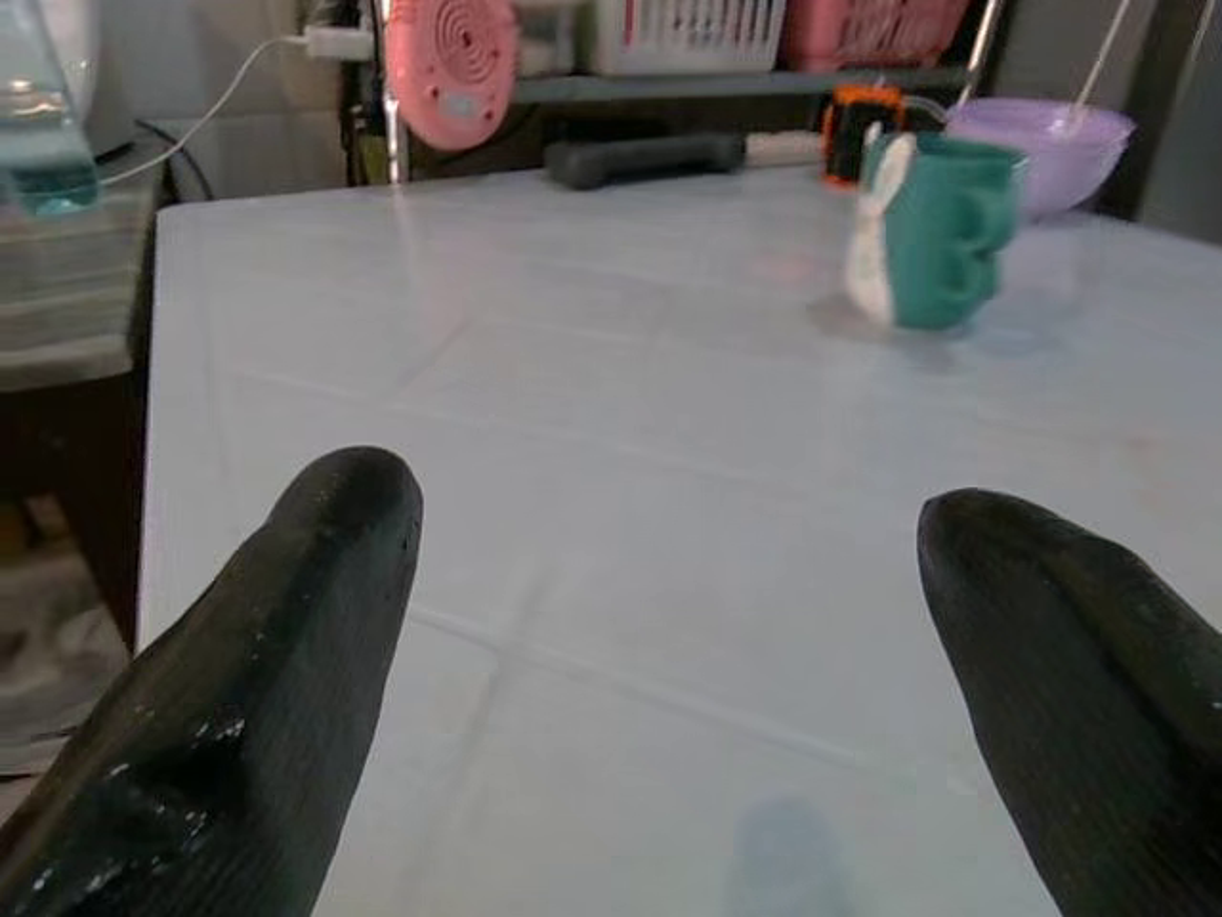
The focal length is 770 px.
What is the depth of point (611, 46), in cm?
76.6
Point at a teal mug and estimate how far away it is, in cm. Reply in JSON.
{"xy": [940, 195], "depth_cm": 37.5}
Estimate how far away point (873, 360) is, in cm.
39.9
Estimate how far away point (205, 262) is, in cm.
52.9
